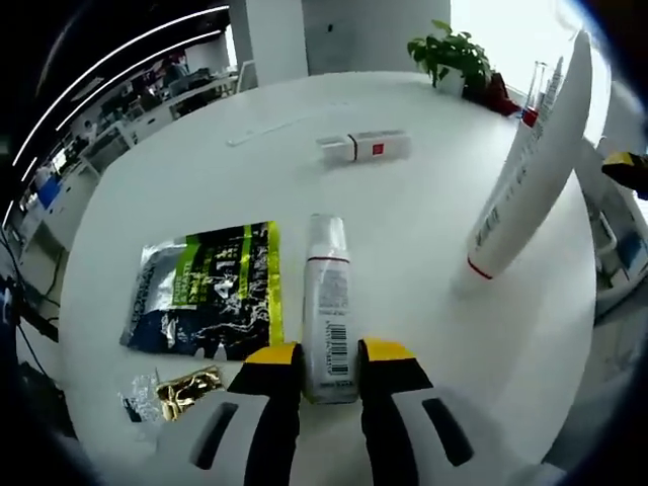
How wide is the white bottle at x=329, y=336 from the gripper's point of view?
25 mm
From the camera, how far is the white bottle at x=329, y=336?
101 mm
